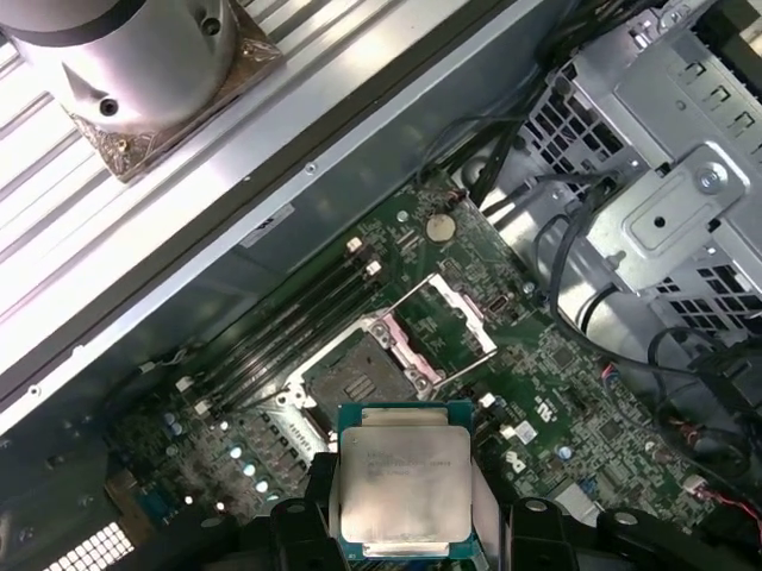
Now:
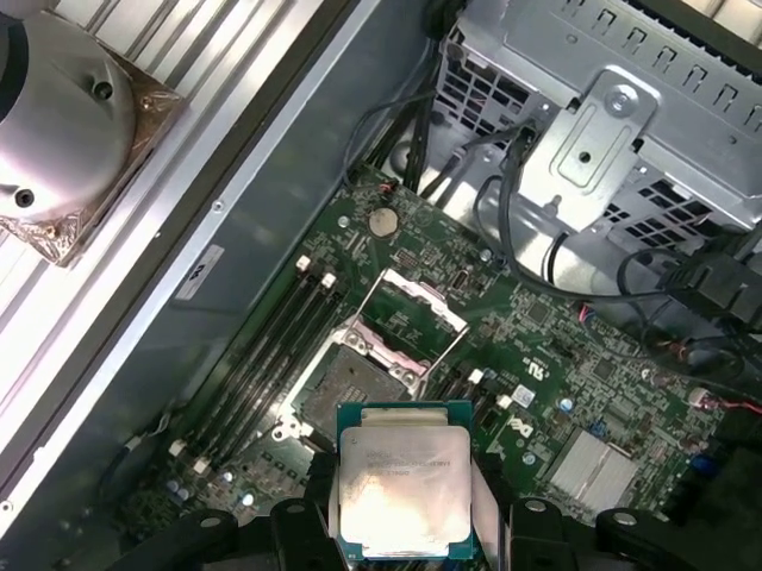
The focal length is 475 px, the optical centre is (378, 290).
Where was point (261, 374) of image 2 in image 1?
[282, 338]
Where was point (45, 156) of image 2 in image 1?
[142, 73]
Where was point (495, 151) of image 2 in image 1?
[566, 191]
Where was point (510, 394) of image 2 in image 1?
[514, 426]
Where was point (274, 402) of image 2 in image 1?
[286, 368]
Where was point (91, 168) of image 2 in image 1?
[178, 96]
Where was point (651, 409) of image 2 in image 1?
[645, 482]
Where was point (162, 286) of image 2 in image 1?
[237, 227]
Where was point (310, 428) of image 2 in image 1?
[313, 403]
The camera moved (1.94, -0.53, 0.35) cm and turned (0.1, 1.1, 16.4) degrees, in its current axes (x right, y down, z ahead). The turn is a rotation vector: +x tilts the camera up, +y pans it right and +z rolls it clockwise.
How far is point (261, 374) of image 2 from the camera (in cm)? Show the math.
Same point in image 1: (282, 338)
Lens distortion: small
Without the rotation = (282, 338) rotated by (-0.1, -1.1, -16.4) degrees = (290, 366)
Disparity in x = 290 - 261 = 29 px
Pixels from centre = 290 - 378 = -88 px
Depth = (focal length * move right - pixels from centre * move ahead) / disparity = (475 * 1.94 - (-88) * 0.35) / 29 = (921.5 - (-30.8)) / 29 = 952.3 / 29 = 32.8 cm
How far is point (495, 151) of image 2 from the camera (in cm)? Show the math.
Same point in image 1: (566, 191)
Lens distortion: small
Without the rotation = (566, 191) rotated by (-0.1, -1.1, -16.4) degrees = (520, 145)
Disparity in x = 520 - 495 = 25 px
Pixels from centre = 520 - 378 = 142 px
Depth = (focal length * move right - pixels from centre * move ahead) / disparity = (475 * 1.94 - 142 * 0.35) / 25 = (921.5 - 49.7) / 25 = 871.8 / 25 = 34.9 cm
